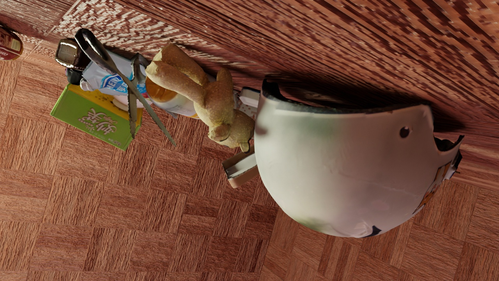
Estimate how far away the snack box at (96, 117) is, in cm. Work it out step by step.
Edges: (55, 103), (132, 139)
True size ≈ 18.7 cm
Size in the image = √((132 - 55)² + (139 - 103)²) = 85 px
Focal length ≈ 360 px
Distance from the camera = focal length × true size / size in the image = 360 × 18.7 / 85 = 79.2 cm
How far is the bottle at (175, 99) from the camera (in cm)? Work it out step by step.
Edges: (146, 89), (199, 118)
True size ≈ 8.7 cm
Size in the image = √((199 - 146)² + (118 - 89)²) = 60 px
Distance from the camera = focal length × true size / size in the image = 360 × 8.7 / 60 = 52.2 cm
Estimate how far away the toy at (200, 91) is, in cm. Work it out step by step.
Edges: (162, 48), (252, 137)
True size ≈ 14.4 cm
Size in the image = √((252 - 162)² + (137 - 48)²) = 127 px
Distance from the camera = focal length × true size / size in the image = 360 × 14.4 / 127 = 40.8 cm
